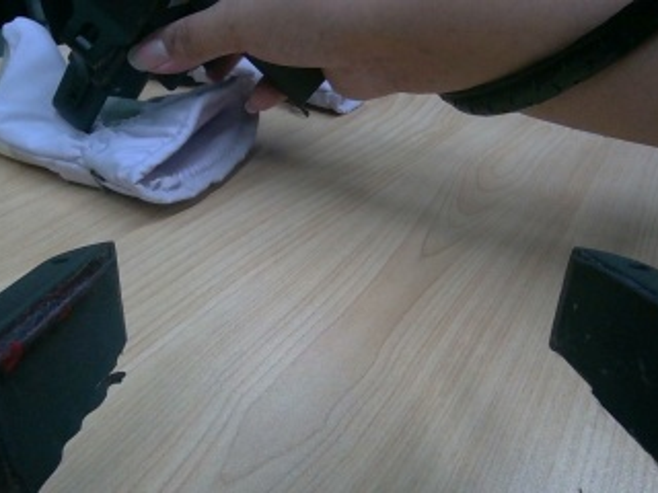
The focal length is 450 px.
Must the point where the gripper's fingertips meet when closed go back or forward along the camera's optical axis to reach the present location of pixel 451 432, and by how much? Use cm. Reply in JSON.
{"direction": "forward", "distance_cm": 2.7}

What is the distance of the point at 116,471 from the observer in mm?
122

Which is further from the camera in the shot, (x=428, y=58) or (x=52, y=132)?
(x=52, y=132)

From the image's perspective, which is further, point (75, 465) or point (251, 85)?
point (251, 85)

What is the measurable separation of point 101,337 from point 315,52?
0.510 ft

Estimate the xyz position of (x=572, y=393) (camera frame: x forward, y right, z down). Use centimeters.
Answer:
(15.7, 8.2, 5.0)

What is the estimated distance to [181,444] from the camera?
0.13 metres

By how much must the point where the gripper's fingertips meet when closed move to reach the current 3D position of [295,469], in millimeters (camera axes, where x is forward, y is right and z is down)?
(14, -11, 57)

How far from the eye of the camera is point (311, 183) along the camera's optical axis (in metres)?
0.26

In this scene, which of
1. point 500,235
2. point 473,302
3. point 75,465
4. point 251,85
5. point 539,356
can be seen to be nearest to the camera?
point 75,465

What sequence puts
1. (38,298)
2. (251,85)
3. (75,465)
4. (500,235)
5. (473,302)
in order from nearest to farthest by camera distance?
(38,298) < (75,465) < (473,302) < (500,235) < (251,85)

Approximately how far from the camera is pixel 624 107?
172mm

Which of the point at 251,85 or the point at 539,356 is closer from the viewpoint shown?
the point at 539,356

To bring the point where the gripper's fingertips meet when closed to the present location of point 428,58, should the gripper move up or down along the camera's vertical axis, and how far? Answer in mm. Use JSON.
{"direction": "up", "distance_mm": 82}

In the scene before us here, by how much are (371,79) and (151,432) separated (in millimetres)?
169

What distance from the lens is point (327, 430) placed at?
0.14 m

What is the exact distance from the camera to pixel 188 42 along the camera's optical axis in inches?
8.00

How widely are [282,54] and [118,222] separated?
0.11 m

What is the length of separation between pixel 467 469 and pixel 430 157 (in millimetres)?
204

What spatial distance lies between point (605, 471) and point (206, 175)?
0.679ft

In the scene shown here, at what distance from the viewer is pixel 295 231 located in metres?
0.22

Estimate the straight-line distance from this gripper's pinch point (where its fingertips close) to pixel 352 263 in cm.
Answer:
9.0

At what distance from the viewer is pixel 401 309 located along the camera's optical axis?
0.18m

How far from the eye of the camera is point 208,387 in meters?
0.15

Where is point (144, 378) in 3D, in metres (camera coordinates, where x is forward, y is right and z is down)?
(0.147, -0.063, 0.045)

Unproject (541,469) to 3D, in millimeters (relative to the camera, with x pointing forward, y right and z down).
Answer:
(134, 62, 65)
